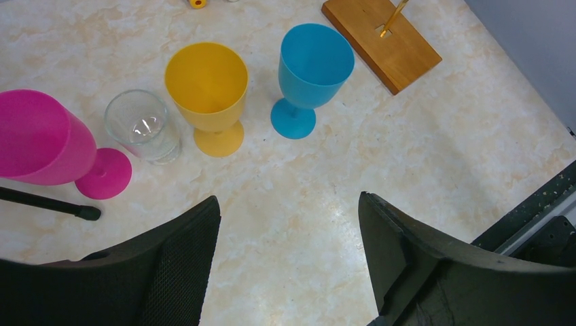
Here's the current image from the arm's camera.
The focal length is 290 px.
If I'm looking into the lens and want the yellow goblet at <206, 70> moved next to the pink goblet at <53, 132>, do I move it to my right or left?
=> right
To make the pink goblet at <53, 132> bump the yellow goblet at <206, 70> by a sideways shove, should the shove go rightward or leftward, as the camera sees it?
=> rightward
